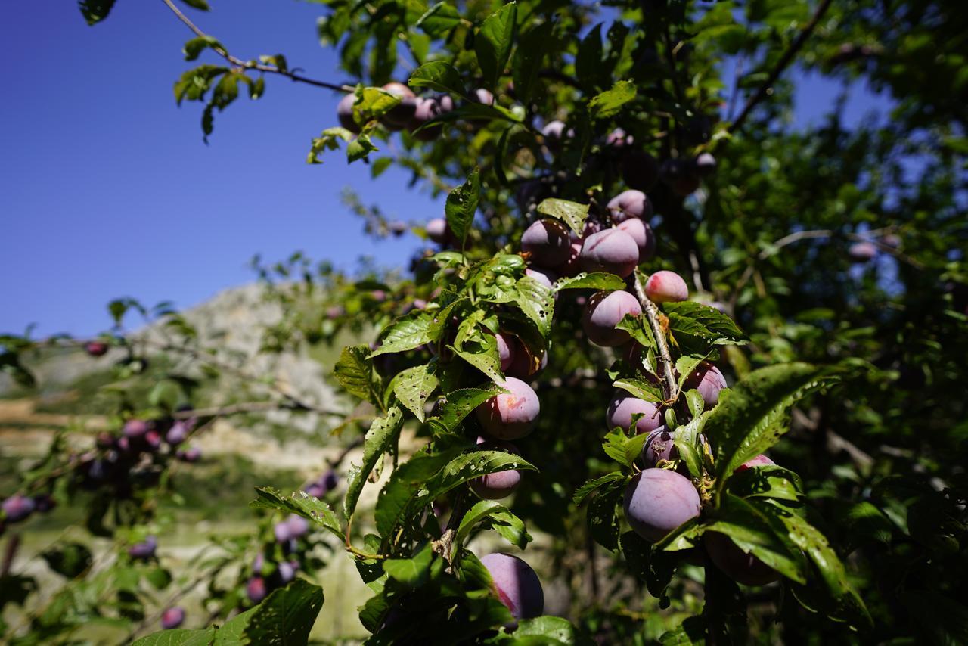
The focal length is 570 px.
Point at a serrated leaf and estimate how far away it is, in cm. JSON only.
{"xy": [372, 454], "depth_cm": 28.6}
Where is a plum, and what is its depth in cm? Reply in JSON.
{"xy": [659, 503], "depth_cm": 26.5}
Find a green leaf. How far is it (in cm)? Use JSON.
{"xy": [758, 413], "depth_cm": 24.4}
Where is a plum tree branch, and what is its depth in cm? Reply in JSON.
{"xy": [659, 341], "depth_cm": 32.3}
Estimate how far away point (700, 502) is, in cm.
27.1
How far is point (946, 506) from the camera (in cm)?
31.4
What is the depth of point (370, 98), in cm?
43.3
